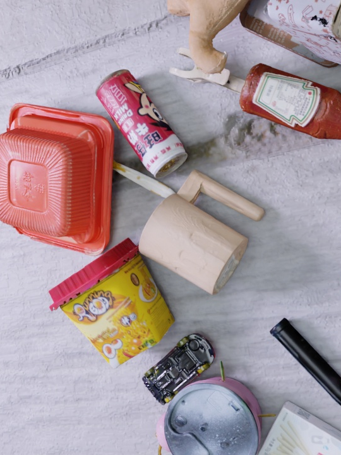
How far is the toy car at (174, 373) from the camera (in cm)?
73.0
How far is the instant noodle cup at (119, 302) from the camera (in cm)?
71.8
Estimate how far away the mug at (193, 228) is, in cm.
69.3
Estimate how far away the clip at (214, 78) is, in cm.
69.6
